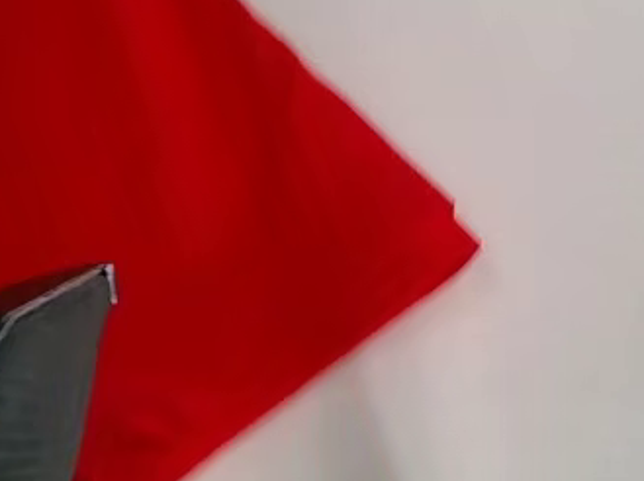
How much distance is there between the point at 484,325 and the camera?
0.172 m

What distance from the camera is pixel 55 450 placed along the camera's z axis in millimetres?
84

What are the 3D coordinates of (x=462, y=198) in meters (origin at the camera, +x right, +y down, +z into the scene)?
(0.034, -0.010, 0.185)

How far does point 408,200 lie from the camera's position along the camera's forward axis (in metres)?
0.183

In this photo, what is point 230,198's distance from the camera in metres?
0.183

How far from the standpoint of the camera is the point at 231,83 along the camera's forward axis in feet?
0.656

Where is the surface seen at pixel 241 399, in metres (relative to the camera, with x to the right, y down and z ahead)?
(-0.017, 0.033, 0.162)

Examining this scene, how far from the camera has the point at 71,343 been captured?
8.7cm

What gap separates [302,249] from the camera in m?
0.178

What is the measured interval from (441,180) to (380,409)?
5.8cm

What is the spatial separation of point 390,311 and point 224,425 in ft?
0.143

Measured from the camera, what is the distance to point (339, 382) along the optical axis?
16.5 cm

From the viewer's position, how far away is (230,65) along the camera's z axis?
0.664 feet

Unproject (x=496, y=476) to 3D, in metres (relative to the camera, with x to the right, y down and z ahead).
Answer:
(0.036, 0.048, 0.157)

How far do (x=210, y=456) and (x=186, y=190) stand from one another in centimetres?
6.2

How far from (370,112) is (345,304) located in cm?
5.2
